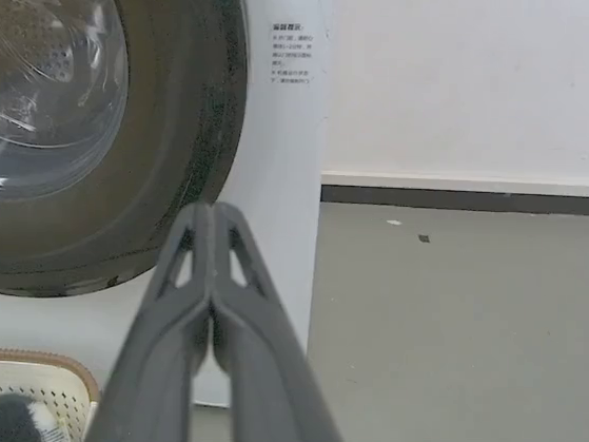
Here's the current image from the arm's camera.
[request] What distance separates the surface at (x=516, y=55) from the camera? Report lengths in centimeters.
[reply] 90.0 cm
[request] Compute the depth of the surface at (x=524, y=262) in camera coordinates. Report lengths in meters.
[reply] 0.962 m
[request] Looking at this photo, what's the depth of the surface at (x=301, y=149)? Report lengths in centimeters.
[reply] 43.0 cm
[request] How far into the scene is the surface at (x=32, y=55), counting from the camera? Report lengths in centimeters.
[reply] 42.9 cm
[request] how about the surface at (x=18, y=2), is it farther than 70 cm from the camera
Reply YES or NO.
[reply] NO
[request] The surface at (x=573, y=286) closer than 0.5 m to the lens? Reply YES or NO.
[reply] NO
